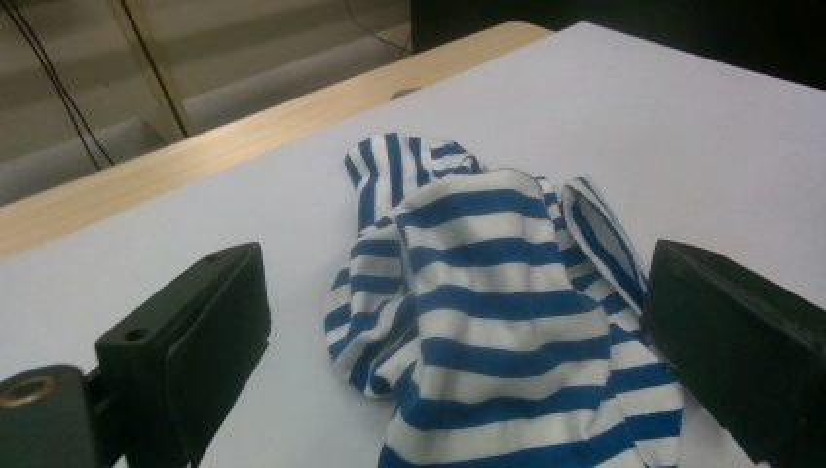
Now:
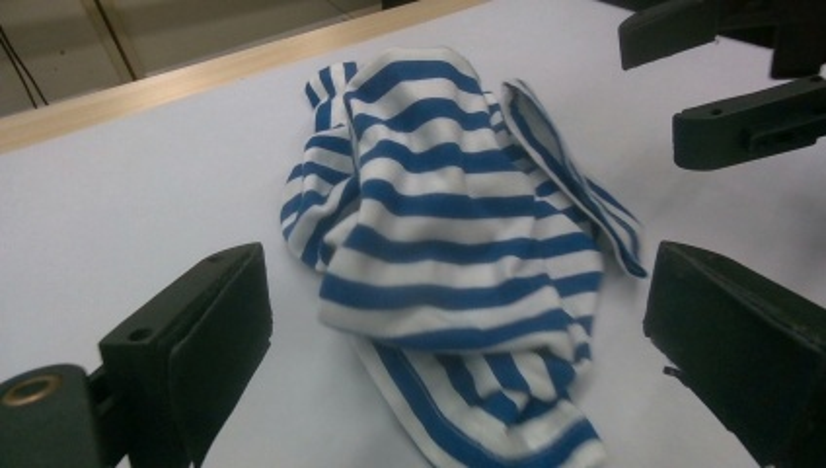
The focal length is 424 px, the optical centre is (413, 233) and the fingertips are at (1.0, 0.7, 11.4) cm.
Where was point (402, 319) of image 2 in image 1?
out of view
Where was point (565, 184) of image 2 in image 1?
[636, 300]
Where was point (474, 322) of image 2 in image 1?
out of view
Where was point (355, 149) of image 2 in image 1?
[409, 274]
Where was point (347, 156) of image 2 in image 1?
[396, 260]
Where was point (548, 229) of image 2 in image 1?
[620, 357]
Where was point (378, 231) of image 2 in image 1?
[441, 400]
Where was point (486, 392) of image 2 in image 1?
out of view
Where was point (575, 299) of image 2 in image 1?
[654, 444]
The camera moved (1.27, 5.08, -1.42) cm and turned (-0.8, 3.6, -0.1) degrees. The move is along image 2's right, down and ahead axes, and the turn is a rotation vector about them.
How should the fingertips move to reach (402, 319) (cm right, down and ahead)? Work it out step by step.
In image 1: out of view, so can't triangulate
Depth by eye ≈ 14.7 cm
Right of the camera = (x − centre x) × depth ÷ focal length = (402 − 413) × 14.7 ÷ 424 = -0.4 cm
Down from the camera = (y − centre y) × depth ÷ focal length = (319 − 233) × 14.7 ÷ 424 = 3.0 cm
Offset = (right, down, depth) − fingertips = (-0.4, 3.0, 14.7) − (1.0, 0.7, 11.4) = (-1.4, 2.3, 3.3) cm
If I closed now, would that point be between the fingertips? no
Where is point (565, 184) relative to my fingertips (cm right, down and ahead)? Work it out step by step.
In image 1: (636, 300)
Lens distortion: small
Without the rotation = (636, 300) rotated by (0.8, -3.6, 0.1) degrees = (603, 292)
Shift in y = 292 − 184 = 108 px
Pixels from centre = 292 − 233 = 59 px
Depth = (focal length × move down − pixels from centre × move ahead) ÷ shift = (424 × 5.08 − 59 × (-1.42)) ÷ 108 = (2153.92 − (-83.78)) ÷ 108 = 2237.7 ÷ 108 = 20.7 cm
Right of the camera = (x − centre x) × depth ÷ focal length = (565 − 413) × 20.7 ÷ 424 = 7.4 cm
Down from the camera = (y − centre y) × depth ÷ focal length = (184 − 233) × 20.7 ÷ 424 = -2.4 cm
Offset = (right, down, depth) − fingertips = (7.4, -2.4, 20.7) − (1.0, 0.7, 11.4) = (6.4, -3.1, 9.3) cm
If I closed now, would that point be between the fingertips? no
